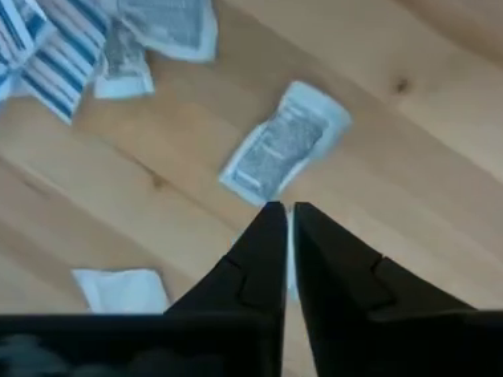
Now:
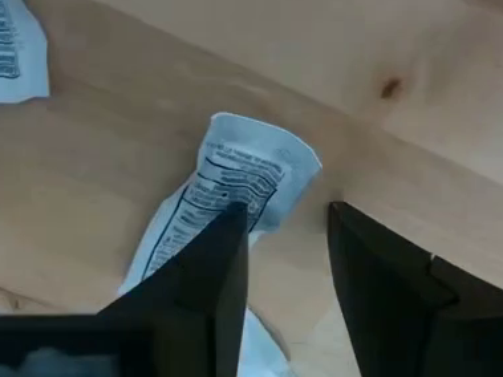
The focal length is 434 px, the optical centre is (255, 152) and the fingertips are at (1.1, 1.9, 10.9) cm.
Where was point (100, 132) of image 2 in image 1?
[231, 83]
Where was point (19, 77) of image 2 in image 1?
[200, 48]
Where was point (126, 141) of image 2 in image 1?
[243, 90]
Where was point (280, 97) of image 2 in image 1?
[335, 79]
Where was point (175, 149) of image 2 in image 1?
[268, 99]
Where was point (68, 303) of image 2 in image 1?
[187, 187]
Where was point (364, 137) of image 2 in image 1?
[381, 111]
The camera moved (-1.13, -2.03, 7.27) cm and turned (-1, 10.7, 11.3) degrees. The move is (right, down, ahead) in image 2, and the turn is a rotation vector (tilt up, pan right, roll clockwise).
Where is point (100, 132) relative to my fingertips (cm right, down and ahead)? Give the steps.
In image 1: (231, 83)
Lens distortion: small
Without the rotation = (231, 83) rotated by (1, -10.7, -11.3) degrees = (134, 87)
Disparity in y = 87 − 132 = -45 px
Pixels from centre = 87 − 152 = -65 px
Depth = (focal length × move down − pixels from centre × move ahead) / disparity = (434 × (-2.03) − (-65) × 7.27) / (-45) = (-881.02 − (-472.55)) / (-45) = -408.47 / (-45) = 9.1 cm
Right of the camera = (x − centre x) × depth / focal length = (100 − 255) × 9.1 / 434 = -3.2 cm
Down from the camera = (y − centre y) × depth / focal length = (132 − 152) × 9.1 / 434 = -0.4 cm
From the fingertips = (right, down, depth) − fingertips = (-3.2, -0.4, 9.1) − (1.1, 1.9, 10.9) = (-4.3, -2.3, -1.8) cm
Would the fingertips close on that exact spot? no
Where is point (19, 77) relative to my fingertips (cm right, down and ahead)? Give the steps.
In image 1: (200, 48)
Lens distortion: small
Without the rotation = (200, 48) rotated by (1, -10.7, -11.3) degrees = (93, 57)
Disparity in x = 93 − 19 = 74 px
Pixels from centre = 93 − 255 = -162 px
Depth = (focal length × move right − pixels from centre × move ahead) / disparity = (434 × (-1.13) − (-162) × 7.27) / 74 = (-490.42 − (-1177.74)) / 74 = 687.32 / 74 = 9.3 cm
Right of the camera = (x − centre x) × depth / focal length = (19 − 255) × 9.3 / 434 = -5.1 cm
Down from the camera = (y − centre y) × depth / focal length = (77 − 152) × 9.3 / 434 = -1.6 cm
From the fingertips = (right, down, depth) − fingertips = (-5.1, -1.6, 9.3) − (1.1, 1.9, 10.9) = (-6.2, -3.5, -1.6) cm
Would the fingertips close on that exact spot? no
